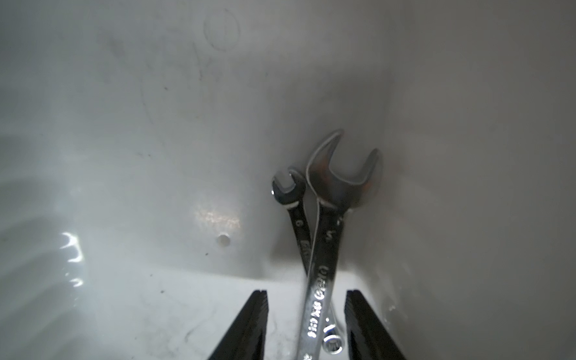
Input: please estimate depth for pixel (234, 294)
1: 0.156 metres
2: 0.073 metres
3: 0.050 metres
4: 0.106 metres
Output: 4
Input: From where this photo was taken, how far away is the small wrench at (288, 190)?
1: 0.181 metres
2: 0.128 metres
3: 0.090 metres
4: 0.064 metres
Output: 3
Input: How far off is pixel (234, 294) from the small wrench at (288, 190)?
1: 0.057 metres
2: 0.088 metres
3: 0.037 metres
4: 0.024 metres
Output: 1
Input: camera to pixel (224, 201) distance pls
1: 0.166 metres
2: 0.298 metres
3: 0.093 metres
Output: 3
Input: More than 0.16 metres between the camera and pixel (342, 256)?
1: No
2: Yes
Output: 1
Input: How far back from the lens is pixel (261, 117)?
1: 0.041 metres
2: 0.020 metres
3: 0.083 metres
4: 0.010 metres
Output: 3
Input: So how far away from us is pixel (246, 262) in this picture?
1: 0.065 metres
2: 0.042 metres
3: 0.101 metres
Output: 3
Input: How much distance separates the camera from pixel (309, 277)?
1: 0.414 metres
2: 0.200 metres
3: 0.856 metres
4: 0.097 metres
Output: 4
